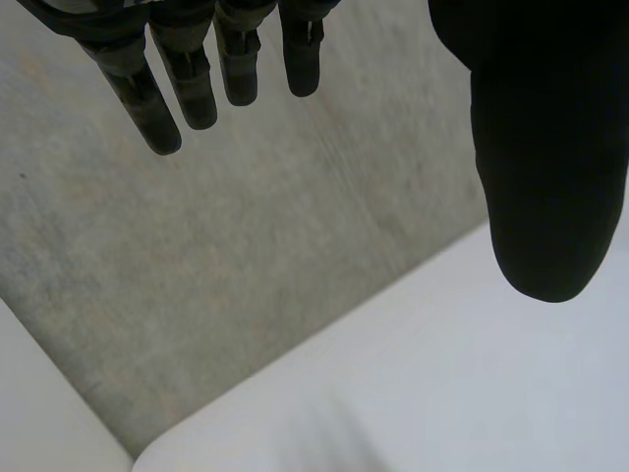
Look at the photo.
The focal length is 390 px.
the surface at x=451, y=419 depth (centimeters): 38.8
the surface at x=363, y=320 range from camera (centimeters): 66.9
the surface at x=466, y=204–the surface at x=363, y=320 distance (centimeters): 31.5
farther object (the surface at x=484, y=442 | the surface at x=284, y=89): surface at x=284, y=89
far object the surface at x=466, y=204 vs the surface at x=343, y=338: surface at x=466, y=204
